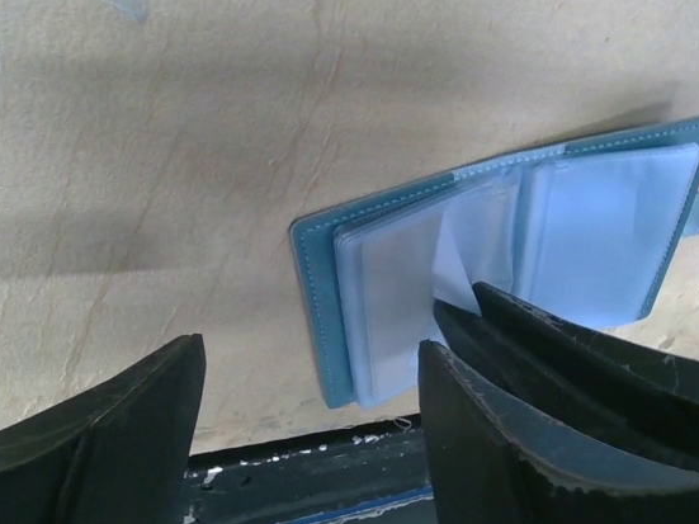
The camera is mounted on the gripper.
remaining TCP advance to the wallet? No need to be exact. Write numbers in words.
Seven centimetres.
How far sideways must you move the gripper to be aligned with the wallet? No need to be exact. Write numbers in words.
Nine centimetres to the right.
